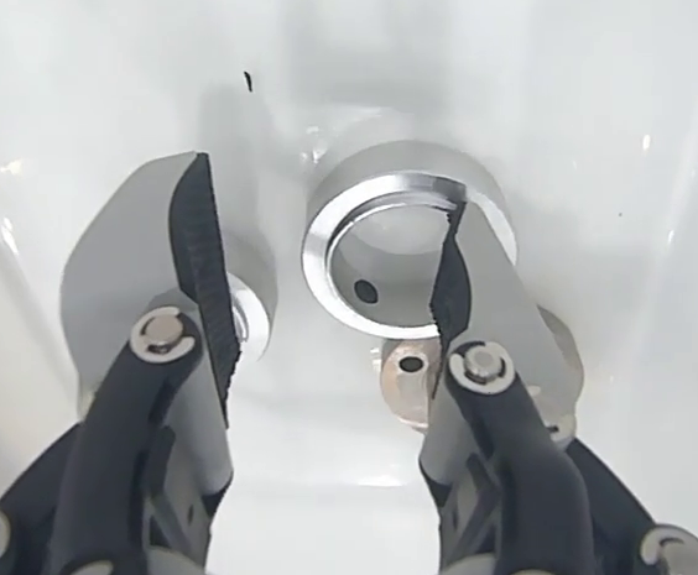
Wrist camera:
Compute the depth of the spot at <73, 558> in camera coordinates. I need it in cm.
6.5
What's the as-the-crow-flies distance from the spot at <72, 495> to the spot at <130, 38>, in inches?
3.6
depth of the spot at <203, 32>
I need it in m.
0.117
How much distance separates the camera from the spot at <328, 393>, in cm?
19.3
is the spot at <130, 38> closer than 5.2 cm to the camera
No
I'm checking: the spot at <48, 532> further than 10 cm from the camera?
No
